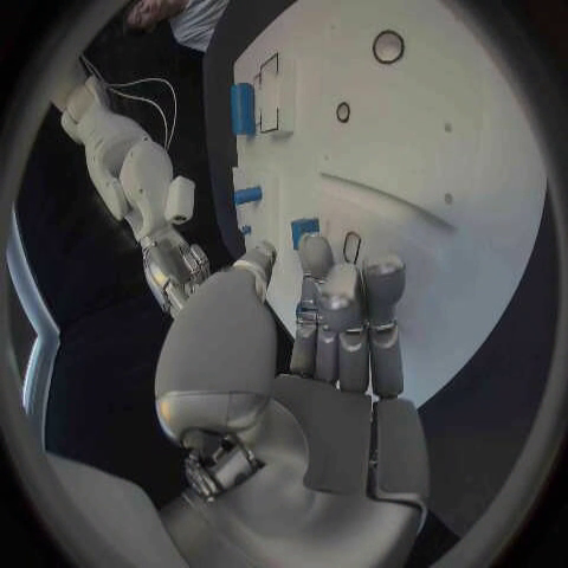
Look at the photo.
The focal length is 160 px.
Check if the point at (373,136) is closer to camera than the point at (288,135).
Yep.
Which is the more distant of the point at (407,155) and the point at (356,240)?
point at (356,240)
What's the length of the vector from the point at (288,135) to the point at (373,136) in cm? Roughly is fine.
10
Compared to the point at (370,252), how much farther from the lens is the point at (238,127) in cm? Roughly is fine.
7
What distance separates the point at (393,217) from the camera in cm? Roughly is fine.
9
